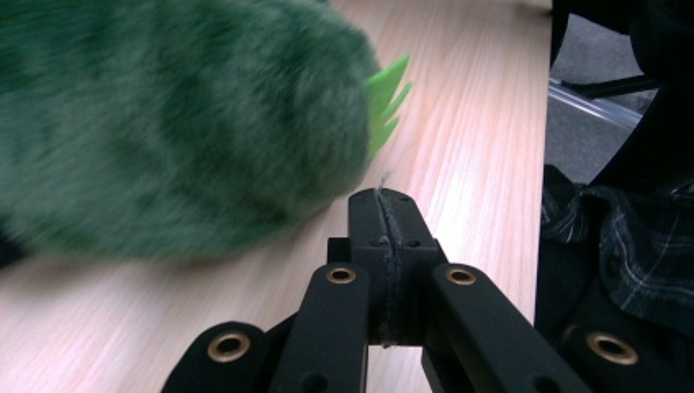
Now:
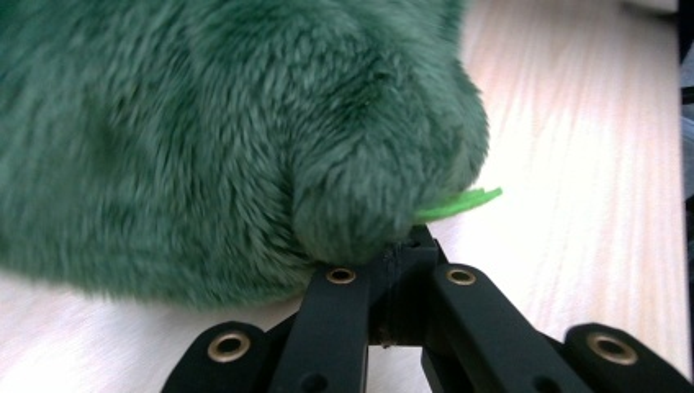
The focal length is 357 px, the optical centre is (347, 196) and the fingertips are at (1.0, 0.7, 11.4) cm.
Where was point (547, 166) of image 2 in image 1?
[431, 144]
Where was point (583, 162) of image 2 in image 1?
[463, 140]
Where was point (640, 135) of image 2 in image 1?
[513, 115]
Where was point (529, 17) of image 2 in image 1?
[425, 17]
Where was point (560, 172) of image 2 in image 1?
[442, 149]
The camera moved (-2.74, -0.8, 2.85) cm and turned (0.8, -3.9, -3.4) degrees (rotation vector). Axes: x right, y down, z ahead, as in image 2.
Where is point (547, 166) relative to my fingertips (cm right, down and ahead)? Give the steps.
Same point in image 1: (431, 144)
Lens distortion: small
With the camera's turn undone = (431, 144) rotated by (-0.8, 3.9, 3.4) degrees = (460, 154)
Shift in x = 460 - 547 = -87 px
Pixels from centre = 460 - 347 = 113 px
Depth = (focal length * move right - pixels from centre * move ahead) / shift = (357 * (-2.74) - 113 * 2.85) / (-87) = (-978.18 - 322.05) / (-87) = -1300.23 / (-87) = 14.9 cm
Right of the camera = (x - centre x) * depth / focal length = (547 - 347) * 14.9 / 357 = 8.3 cm
Down from the camera = (y - centre y) * depth / focal length = (166 - 196) * 14.9 / 357 = -1.3 cm
Offset = (right, down, depth) - fingertips = (8.3, -1.3, 14.9) - (1.0, 0.7, 11.4) = (7.3, -2.0, 3.5) cm
Would the fingertips close on that exact spot? no
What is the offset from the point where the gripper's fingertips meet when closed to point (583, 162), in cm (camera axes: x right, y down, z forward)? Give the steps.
Same point in image 1: (463, 140)
Lens distortion: small
With the camera's turn undone = (463, 140) rotated by (-0.8, 3.9, 3.4) degrees = (493, 152)
Shift in x = 493 - 583 = -90 px
Pixels from centre = 493 - 347 = 146 px
Depth = (focal length * move right - pixels from centre * move ahead) / shift = (357 * (-2.74) - 146 * 2.85) / (-90) = (-978.18 - 416.1) / (-90) = -1394.28 / (-90) = 15.5 cm
Right of the camera = (x - centre x) * depth / focal length = (583 - 347) * 15.5 / 357 = 10.2 cm
Down from the camera = (y - centre y) * depth / focal length = (162 - 196) * 15.5 / 357 = -1.5 cm
Offset = (right, down, depth) - fingertips = (10.2, -1.5, 15.5) - (1.0, 0.7, 11.4) = (9.2, -2.2, 4.1) cm
Would the fingertips close on that exact spot? no
